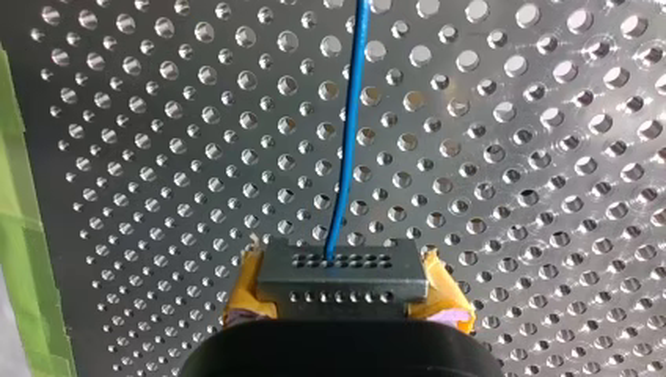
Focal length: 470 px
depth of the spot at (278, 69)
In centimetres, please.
22.2 centimetres
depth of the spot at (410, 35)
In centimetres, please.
20.3 centimetres
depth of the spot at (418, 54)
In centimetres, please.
20.6 centimetres
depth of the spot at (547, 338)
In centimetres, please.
26.6 centimetres
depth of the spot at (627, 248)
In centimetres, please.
23.1 centimetres
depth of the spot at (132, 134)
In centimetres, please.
25.5 centimetres
